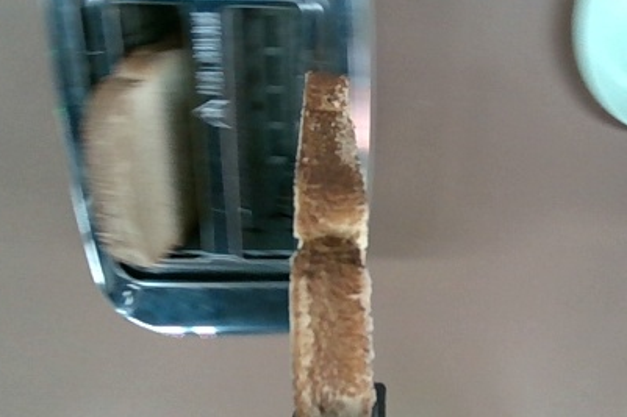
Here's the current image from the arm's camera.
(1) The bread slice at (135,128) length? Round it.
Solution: Around 11 cm.
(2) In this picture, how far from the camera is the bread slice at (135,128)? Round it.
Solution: Around 27 cm.
